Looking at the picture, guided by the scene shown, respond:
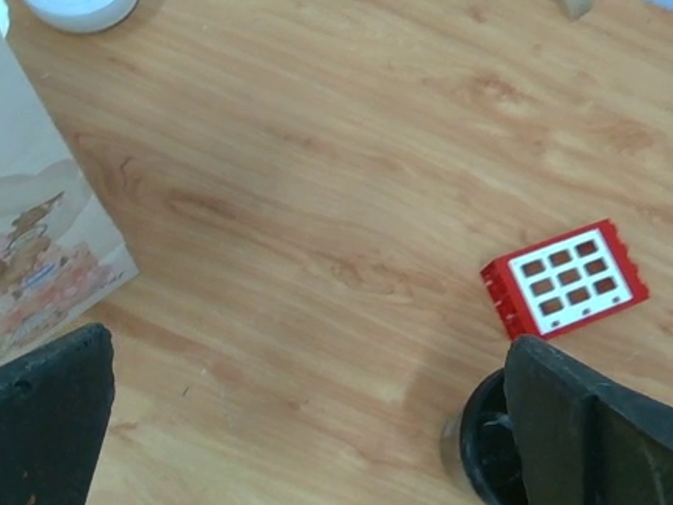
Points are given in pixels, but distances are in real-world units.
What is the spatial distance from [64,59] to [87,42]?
22 millimetres

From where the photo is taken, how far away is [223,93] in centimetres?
50.6

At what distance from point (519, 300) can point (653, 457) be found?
37.9 cm

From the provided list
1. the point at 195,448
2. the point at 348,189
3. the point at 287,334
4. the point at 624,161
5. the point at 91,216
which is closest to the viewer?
the point at 91,216

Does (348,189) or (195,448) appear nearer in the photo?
(195,448)

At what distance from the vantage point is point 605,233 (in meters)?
0.470

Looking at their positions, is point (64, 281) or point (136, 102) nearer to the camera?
point (64, 281)

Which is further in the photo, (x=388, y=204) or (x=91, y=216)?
(x=388, y=204)

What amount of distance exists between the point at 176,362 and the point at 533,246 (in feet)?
0.839

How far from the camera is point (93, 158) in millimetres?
477

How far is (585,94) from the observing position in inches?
21.43

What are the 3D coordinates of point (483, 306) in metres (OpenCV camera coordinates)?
(0.106, 0.039, 0.477)

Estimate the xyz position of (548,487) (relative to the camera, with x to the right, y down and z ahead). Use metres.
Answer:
(0.037, 0.041, 0.116)

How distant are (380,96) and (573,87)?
0.163 meters

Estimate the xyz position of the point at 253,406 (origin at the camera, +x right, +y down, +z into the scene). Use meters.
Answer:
(-0.055, 0.102, 0.436)

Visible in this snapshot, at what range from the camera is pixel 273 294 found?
0.461 metres

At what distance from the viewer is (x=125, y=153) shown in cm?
48.1

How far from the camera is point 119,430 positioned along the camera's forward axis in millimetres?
421

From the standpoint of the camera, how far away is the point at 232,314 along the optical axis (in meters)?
0.454

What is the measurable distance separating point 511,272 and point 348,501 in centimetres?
18.6

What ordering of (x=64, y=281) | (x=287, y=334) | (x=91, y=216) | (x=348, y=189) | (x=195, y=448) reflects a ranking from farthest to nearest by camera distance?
1. (x=348, y=189)
2. (x=287, y=334)
3. (x=195, y=448)
4. (x=64, y=281)
5. (x=91, y=216)

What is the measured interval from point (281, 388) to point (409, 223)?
0.152 meters

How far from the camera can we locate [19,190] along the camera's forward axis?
0.276 meters
